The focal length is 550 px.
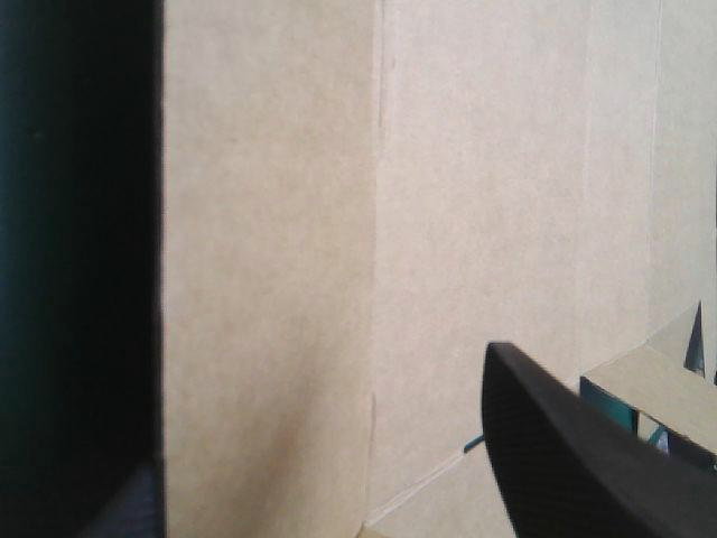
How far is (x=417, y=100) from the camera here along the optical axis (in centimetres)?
18.8

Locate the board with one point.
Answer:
(280, 224)

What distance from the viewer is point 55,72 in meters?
0.10

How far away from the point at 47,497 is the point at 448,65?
179 millimetres

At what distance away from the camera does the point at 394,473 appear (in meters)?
0.19

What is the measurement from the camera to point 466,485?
228 mm

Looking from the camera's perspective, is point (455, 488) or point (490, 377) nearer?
point (490, 377)

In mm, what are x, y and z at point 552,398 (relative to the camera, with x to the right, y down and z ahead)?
(32, 26, 91)

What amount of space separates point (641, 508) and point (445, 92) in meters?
0.16

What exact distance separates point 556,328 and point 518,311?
45mm

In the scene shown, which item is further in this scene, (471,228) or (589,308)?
(589,308)

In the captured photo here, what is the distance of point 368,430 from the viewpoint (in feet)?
0.57

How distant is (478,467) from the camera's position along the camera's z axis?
234 millimetres

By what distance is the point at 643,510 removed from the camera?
61 mm

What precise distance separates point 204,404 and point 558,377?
0.24m

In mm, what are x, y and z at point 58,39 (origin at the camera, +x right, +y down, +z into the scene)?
(-55, -37, 104)

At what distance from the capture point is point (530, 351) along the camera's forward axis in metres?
0.26

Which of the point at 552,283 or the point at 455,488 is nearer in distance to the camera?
the point at 455,488
